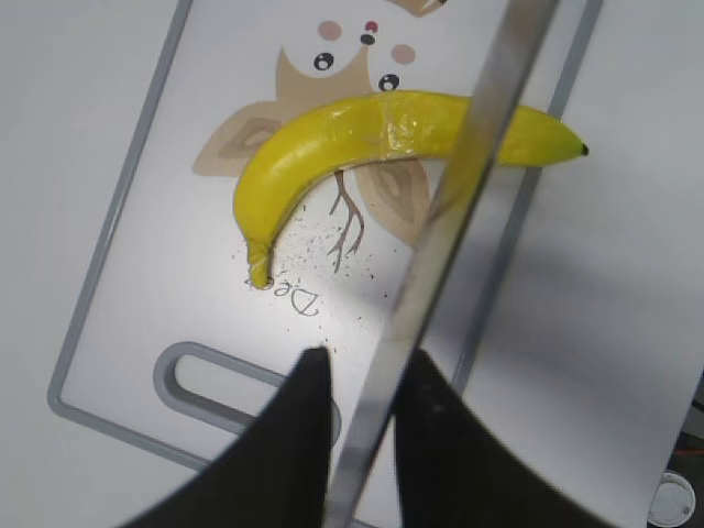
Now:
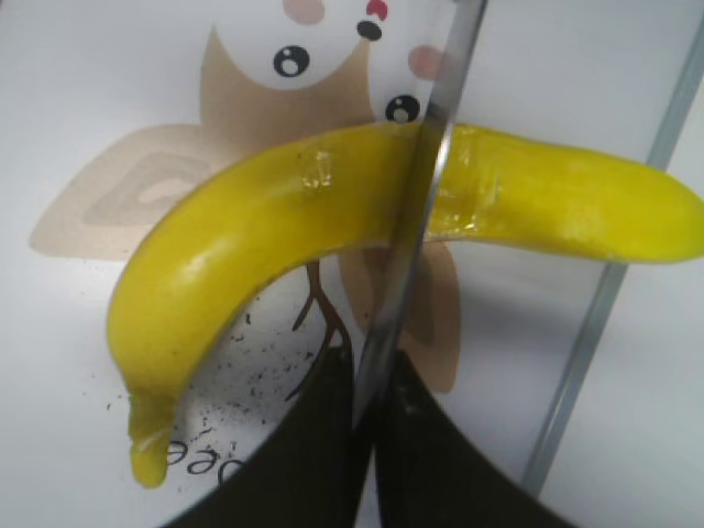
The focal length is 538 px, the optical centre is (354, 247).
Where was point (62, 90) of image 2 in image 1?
[208, 88]
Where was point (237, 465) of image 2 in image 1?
[301, 292]
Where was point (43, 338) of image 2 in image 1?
[200, 219]
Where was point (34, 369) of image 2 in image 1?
[196, 235]
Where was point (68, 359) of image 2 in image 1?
[213, 230]
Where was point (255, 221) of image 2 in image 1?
[297, 139]
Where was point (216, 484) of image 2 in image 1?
[290, 302]
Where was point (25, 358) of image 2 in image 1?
[192, 229]
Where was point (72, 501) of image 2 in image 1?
[214, 310]
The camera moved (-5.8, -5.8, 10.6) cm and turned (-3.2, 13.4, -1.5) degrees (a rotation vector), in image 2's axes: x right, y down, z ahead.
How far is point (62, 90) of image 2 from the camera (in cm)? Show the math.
Same point in image 1: (208, 88)
Lens distortion: small
Corrected for the turn = (208, 88) rotated by (3.2, -13.4, 1.5) degrees = (62, 31)
Parallax in y = 31 − 90 = -59 px
Pixels from centre = 31 − 247 = -216 px
Depth = (focal length × move down − pixels from centre × move ahead) ÷ parallax = (538 × (-5.8) − (-216) × 10.6) ÷ (-59) = (-3120.4 − (-2289.6)) ÷ (-59) = -830.8 ÷ (-59) = 14.1 cm
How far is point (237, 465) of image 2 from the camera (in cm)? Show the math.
Same point in image 1: (301, 292)
Lens distortion: small
Corrected for the turn = (301, 292) rotated by (3.2, -13.4, 1.5) degrees = (168, 260)
Parallax in y = 260 − 465 = -205 px
Pixels from centre = 260 − 247 = 13 px
Depth = (focal length × move down − pixels from centre × move ahead) ÷ parallax = (538 × (-5.8) − 13 × 10.6) ÷ (-205) = (-3120.4 − 137.8) ÷ (-205) = -3258.2 ÷ (-205) = 15.9 cm
